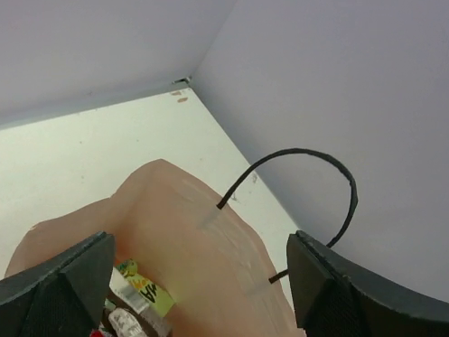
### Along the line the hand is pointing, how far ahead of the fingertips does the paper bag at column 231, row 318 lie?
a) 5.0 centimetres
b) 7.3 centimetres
a

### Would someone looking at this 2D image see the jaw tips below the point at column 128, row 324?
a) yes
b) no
b

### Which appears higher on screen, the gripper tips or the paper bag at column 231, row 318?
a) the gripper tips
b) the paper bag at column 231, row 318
a

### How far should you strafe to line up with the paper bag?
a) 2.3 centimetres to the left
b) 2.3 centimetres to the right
b

